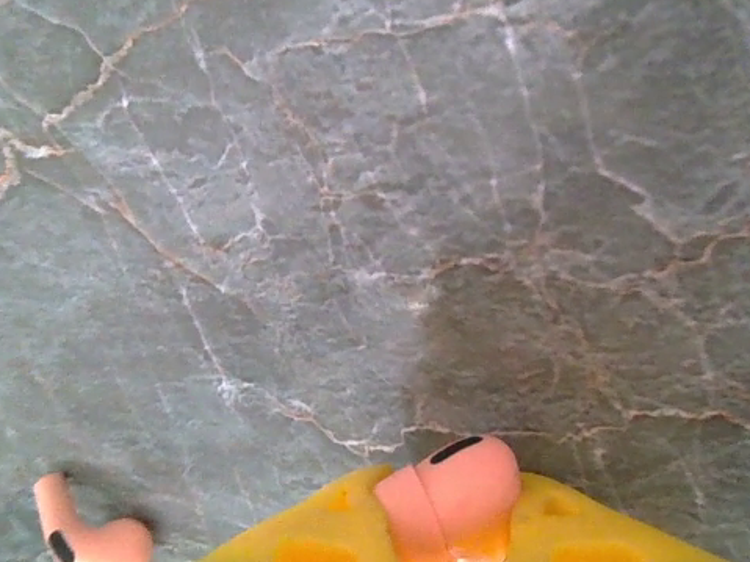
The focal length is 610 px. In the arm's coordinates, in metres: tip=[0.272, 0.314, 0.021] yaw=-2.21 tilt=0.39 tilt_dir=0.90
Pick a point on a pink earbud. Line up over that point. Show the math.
Pink earbud: pixel (104, 561)
Going straight down, the gripper lands at: (462, 508)
Error right in the picture ≈ -0.077 m
Error up in the picture ≈ -0.034 m
Picture right, in the arm's axes = (cos(yaw), sin(yaw)) = (cos(-2.21), sin(-2.21)) = (-0.597, -0.803)
Picture up, in the arm's axes = (-sin(yaw), cos(yaw)) = (0.803, -0.597)
Move = error right × picture right + error up × picture up = -0.077 × (-0.597, -0.803) + (-0.034) × (0.803, -0.597) = (0.019, 0.082) m
New position = tip + move = (0.272, 0.314) + (0.019, 0.082) = (0.291, 0.396) m
Length of the move = √(0.019² + 0.082²) = 0.084 m
Lined up before the move (within 0.02 m)? 0.084 ≥ 0.02, so no
